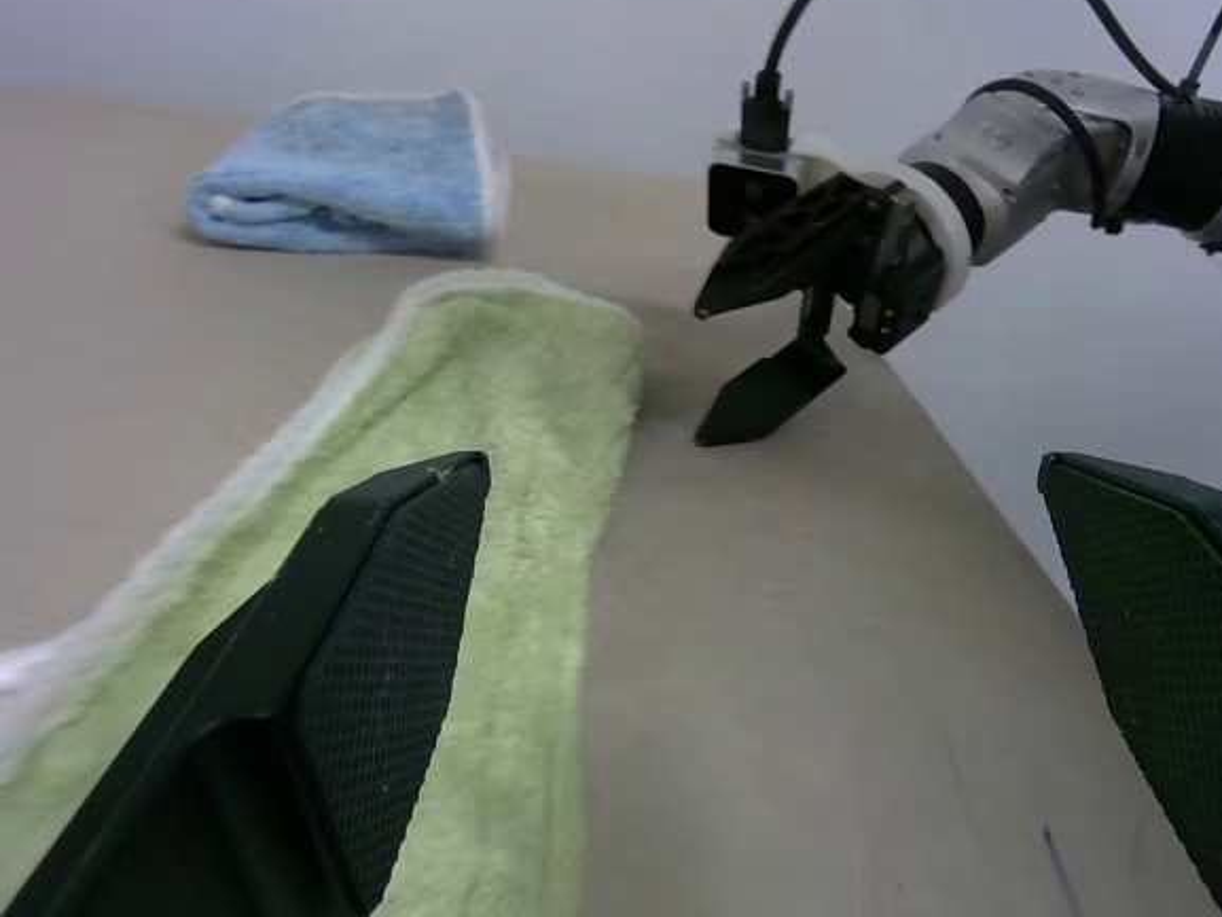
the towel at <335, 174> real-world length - 139 millimeters.
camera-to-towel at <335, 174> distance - 380 millimeters.
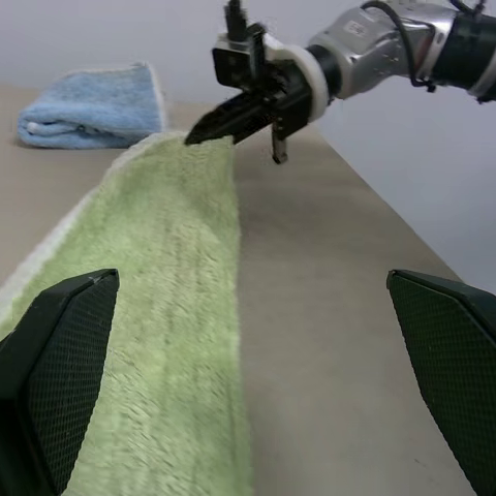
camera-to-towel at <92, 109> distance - 373 millimeters.
